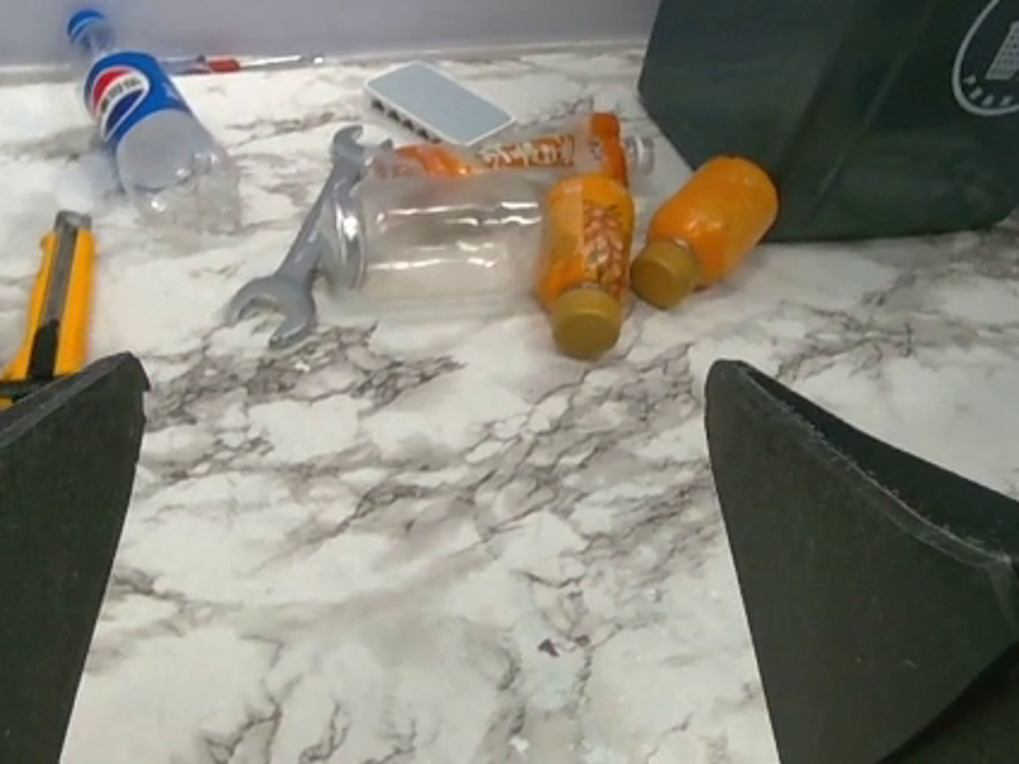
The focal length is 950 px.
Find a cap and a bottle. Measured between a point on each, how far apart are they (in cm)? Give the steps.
Cap: pixel (664, 272), depth ≈ 59.1 cm
Bottle: pixel (179, 176), depth ≈ 58.4 cm
Offset across the image ≈ 30.8 cm
Depth offset = 59.1 - 58.4 = 0.7 cm
Straight-line distance = √(offset across the image² + depth offset²) = √(30.8² + 0.7²) = 30.8 cm
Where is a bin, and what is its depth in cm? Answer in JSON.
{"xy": [900, 46], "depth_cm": 57.0}
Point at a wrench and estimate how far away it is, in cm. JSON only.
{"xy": [284, 291], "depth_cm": 55.0}
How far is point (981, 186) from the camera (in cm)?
71.2
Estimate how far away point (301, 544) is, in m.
0.437
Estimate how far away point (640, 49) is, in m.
0.900
